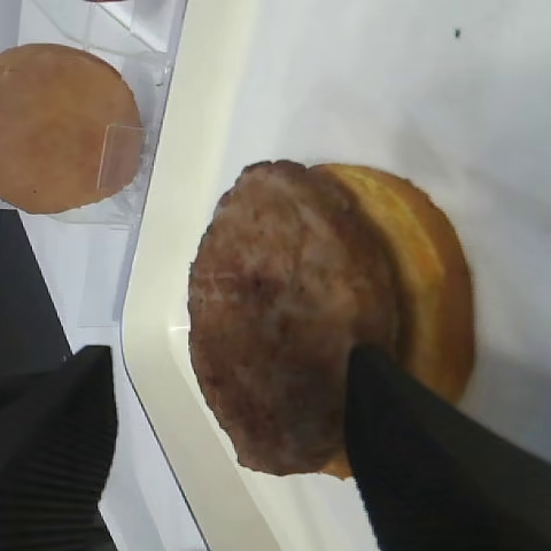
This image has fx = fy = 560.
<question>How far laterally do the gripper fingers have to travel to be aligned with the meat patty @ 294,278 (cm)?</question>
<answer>right by 1.7</answer>
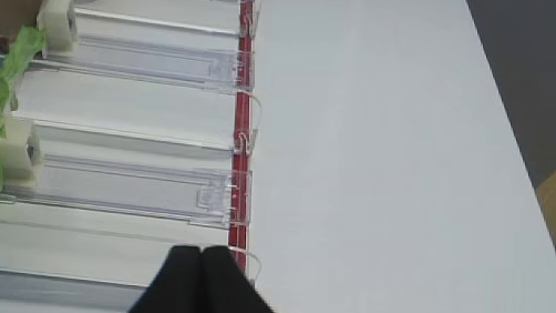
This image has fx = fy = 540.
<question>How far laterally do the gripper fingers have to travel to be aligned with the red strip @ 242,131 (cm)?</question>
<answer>right by 2.8</answer>
